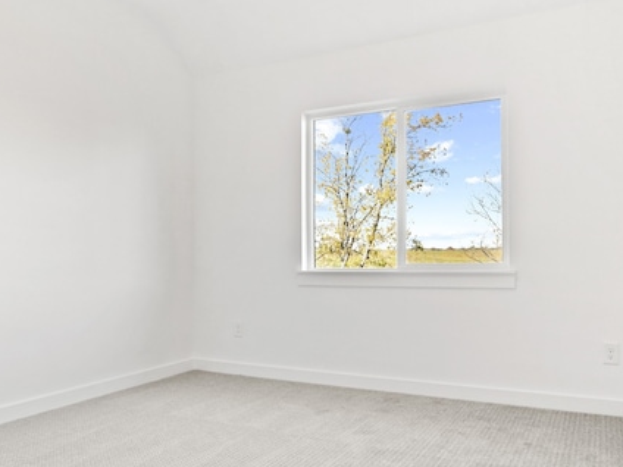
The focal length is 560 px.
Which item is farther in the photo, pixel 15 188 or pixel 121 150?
pixel 121 150

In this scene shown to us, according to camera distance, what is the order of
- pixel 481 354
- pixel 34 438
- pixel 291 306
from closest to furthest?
pixel 34 438 → pixel 481 354 → pixel 291 306

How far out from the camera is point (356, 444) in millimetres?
2541

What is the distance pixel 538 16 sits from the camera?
3200 mm

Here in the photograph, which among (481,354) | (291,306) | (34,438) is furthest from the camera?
(291,306)

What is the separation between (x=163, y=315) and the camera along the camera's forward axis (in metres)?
4.15

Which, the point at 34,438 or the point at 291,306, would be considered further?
the point at 291,306

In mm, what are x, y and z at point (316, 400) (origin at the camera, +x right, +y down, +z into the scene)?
(35, 1005, 3365)

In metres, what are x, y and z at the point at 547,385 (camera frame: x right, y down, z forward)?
(1.34, 0.87, 3.10)

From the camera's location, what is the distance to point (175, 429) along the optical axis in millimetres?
2826

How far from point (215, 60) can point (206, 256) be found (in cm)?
148

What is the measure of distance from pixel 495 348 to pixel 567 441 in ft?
2.64

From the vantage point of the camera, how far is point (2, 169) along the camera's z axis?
3.08m

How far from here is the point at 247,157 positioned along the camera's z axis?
4.22m

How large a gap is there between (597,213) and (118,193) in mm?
2953

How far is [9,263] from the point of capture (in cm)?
310

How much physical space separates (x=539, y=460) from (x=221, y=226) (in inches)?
110

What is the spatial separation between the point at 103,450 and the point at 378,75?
2.72 metres

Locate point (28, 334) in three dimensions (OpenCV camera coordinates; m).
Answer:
(-1.56, 0.56, 3.20)

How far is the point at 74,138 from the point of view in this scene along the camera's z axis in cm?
349

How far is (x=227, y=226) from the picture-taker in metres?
4.27

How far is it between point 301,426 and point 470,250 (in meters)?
1.49
